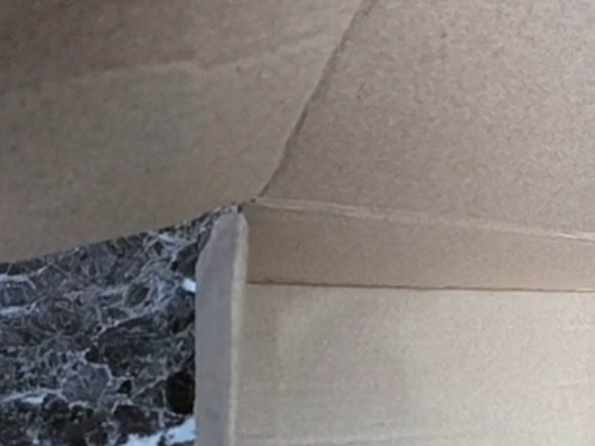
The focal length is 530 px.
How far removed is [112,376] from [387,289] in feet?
0.288

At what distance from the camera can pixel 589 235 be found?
0.123 meters

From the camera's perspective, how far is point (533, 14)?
53 millimetres

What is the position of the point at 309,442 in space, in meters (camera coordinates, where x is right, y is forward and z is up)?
(0.004, 0.136, -0.059)

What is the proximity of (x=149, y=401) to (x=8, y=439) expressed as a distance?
0.151 feet

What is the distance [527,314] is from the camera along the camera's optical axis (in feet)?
0.549

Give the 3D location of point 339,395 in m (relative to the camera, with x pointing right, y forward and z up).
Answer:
(0.012, 0.142, -0.047)

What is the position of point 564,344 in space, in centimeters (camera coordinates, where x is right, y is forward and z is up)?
(9.5, 16.9, -3.9)

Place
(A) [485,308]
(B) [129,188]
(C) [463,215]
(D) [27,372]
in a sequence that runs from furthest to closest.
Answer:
(A) [485,308], (D) [27,372], (C) [463,215], (B) [129,188]

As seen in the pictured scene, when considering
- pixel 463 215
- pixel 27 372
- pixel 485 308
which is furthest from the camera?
pixel 485 308

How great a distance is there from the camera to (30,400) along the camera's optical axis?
0.140 metres

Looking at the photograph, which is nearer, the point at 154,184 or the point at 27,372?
the point at 154,184

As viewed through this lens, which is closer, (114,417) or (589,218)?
(589,218)

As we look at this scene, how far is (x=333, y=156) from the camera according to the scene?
79 millimetres

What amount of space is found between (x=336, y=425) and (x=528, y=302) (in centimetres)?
8.0

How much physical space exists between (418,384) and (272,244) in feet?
0.219

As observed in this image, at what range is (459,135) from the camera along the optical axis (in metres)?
0.077

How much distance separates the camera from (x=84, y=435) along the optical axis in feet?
0.467

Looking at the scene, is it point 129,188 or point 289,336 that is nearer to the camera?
point 129,188

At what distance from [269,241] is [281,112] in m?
0.055

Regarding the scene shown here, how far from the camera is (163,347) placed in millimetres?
160

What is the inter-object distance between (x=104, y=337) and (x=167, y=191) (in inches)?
3.98

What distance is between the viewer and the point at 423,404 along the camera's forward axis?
147mm
